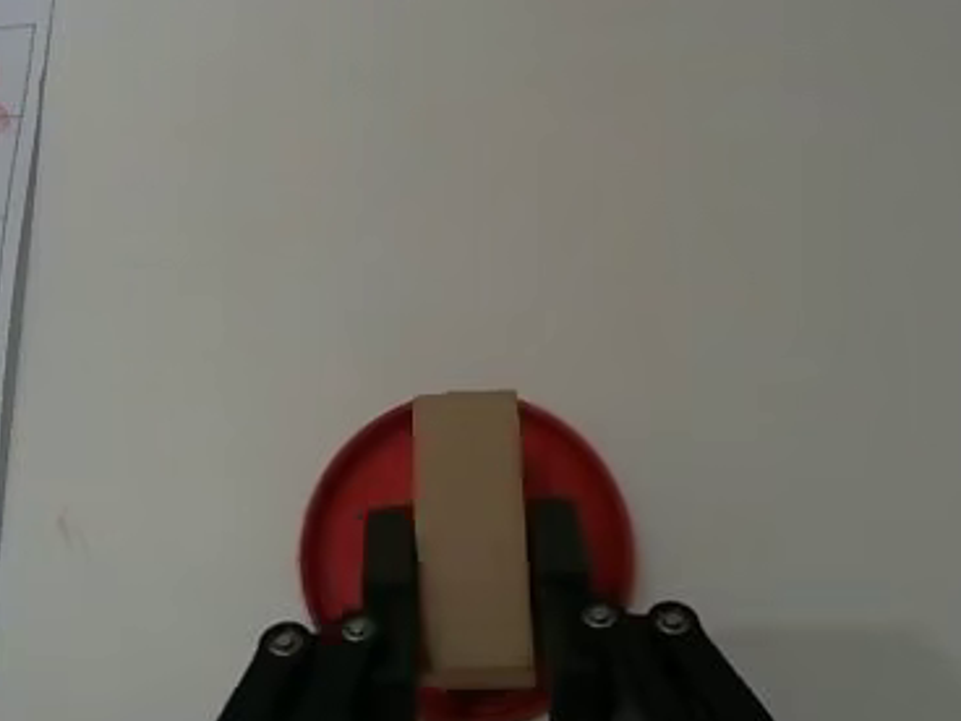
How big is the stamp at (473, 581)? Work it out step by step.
Real size ≈ 4.7 cm
Edge pixels: (461, 392), (481, 692)
Size in pixels = √((481 − 461)² + (692 − 392)²) = 301 px
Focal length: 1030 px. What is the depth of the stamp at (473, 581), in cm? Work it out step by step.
Depth = focal length × real size ÷ size in pixels = 1030 × 4.7 ÷ 301 = 16.1 cm
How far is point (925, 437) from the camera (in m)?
0.216
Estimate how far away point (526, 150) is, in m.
0.259
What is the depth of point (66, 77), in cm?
27.6
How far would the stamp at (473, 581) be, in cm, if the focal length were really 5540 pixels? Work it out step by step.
Depth = focal length × real size ÷ size in pixels = 5540 × 4.7 ÷ 301 = 86.5 cm
